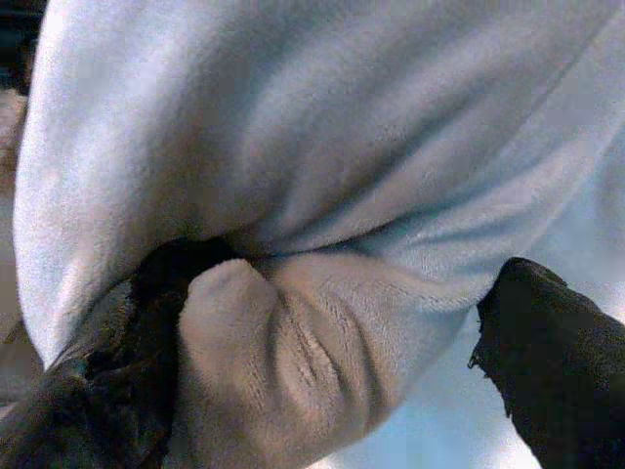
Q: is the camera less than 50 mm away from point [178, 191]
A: No.
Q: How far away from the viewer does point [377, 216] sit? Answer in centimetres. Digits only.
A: 7.8
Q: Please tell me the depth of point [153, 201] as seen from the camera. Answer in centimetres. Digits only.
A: 6.9
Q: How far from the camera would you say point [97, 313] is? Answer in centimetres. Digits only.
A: 7.2
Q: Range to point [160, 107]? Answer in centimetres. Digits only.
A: 6.0
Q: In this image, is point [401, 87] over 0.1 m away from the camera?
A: No.
